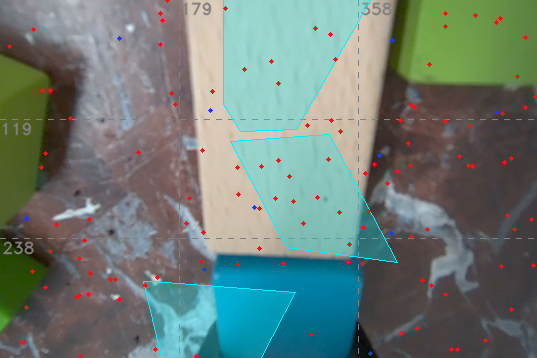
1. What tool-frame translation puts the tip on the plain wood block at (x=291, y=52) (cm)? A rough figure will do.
0 cm to the right; 8 cm up; 1 cm back
